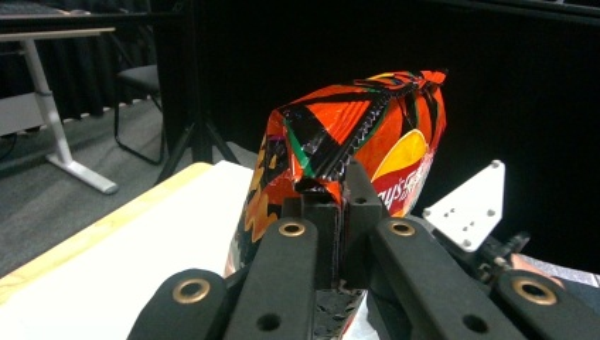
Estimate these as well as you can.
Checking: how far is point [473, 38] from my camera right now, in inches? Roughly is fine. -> That's 38 in.
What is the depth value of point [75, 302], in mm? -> The depth is 312 mm.
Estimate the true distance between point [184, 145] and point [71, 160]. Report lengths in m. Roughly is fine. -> About 0.61 m, straight-line.
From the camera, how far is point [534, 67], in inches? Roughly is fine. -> Depth: 37 in.
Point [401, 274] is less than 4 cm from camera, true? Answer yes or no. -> No.
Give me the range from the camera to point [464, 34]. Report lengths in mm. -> I'd say 965 mm.
